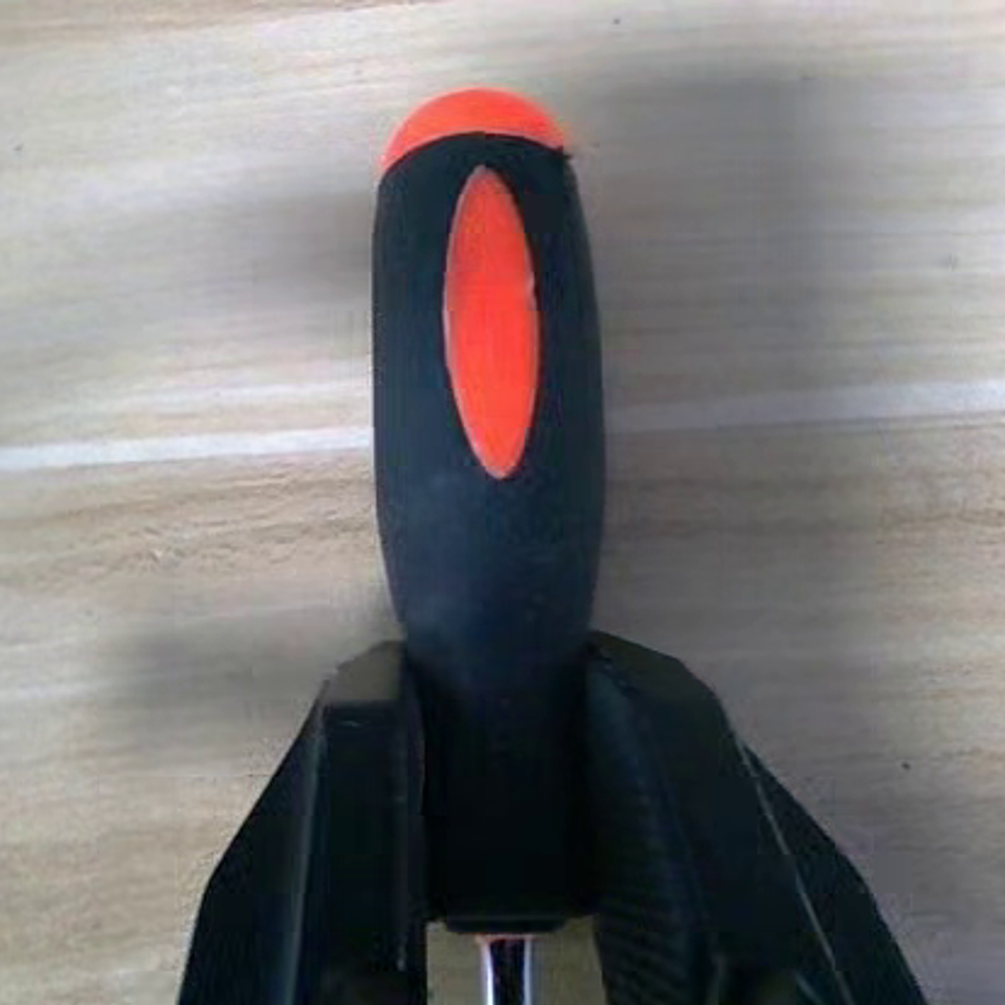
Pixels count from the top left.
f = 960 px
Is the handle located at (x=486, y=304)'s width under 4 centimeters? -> yes
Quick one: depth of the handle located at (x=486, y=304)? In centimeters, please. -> around 9.0 centimeters
